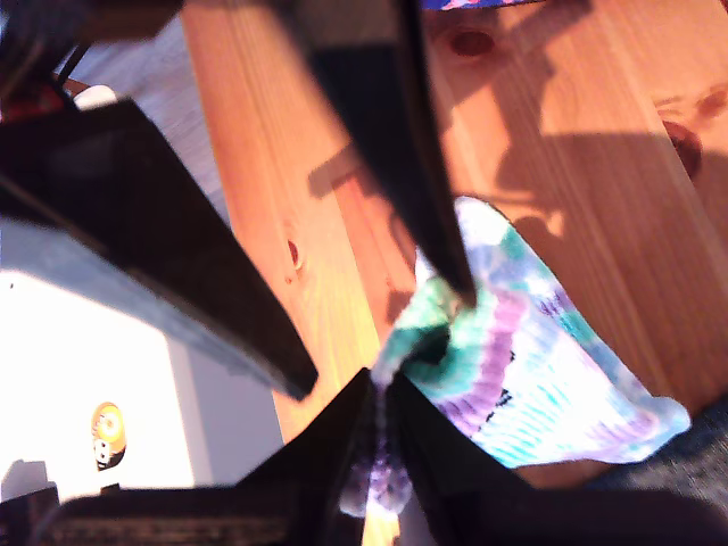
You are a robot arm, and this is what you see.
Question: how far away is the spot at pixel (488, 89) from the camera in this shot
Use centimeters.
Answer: 31.0

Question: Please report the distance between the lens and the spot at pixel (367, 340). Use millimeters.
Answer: 325

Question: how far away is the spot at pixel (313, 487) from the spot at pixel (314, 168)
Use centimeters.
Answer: 29.8

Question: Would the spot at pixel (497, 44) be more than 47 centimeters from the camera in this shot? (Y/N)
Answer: N.

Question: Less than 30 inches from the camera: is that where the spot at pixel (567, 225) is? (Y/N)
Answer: Y.

